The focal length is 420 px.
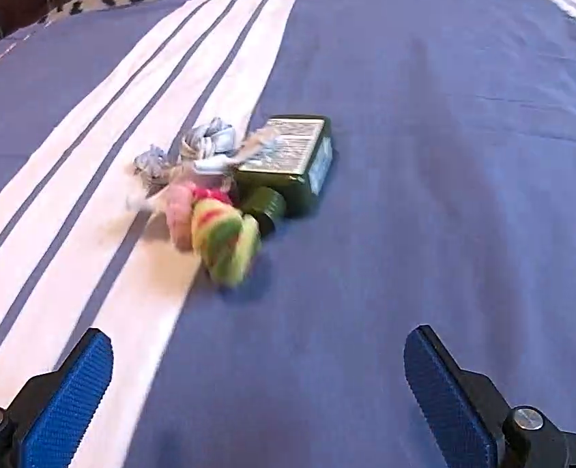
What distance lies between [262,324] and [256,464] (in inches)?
2.37

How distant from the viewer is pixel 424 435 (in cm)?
13.1

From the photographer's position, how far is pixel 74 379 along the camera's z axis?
0.086 m

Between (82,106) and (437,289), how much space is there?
0.373 meters

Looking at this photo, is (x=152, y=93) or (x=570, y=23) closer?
(x=152, y=93)

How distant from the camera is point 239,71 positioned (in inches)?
14.56

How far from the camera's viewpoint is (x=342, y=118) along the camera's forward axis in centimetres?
28.6

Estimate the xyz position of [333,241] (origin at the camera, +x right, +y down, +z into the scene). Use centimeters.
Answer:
(2.2, 0.4, 20.3)

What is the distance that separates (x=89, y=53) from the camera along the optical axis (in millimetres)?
514

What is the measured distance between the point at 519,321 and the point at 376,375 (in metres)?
0.066

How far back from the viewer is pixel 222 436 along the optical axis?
139mm

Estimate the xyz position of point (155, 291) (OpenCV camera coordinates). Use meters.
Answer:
(-0.063, 0.028, 0.193)

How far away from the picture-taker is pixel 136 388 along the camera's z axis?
0.155m

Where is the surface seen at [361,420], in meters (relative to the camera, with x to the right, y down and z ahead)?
(0.027, 0.066, 0.138)

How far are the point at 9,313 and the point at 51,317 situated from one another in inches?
1.28

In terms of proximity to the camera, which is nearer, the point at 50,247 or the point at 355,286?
the point at 355,286

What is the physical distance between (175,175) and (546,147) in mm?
246

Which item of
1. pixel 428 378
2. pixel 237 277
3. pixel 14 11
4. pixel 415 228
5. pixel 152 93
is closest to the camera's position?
pixel 428 378

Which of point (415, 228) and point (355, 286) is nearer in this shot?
point (355, 286)

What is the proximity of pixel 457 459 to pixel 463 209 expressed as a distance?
0.155 metres

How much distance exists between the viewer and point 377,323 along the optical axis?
167mm

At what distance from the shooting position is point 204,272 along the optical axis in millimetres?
199

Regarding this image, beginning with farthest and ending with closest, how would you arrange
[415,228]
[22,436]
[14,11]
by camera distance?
[14,11]
[415,228]
[22,436]
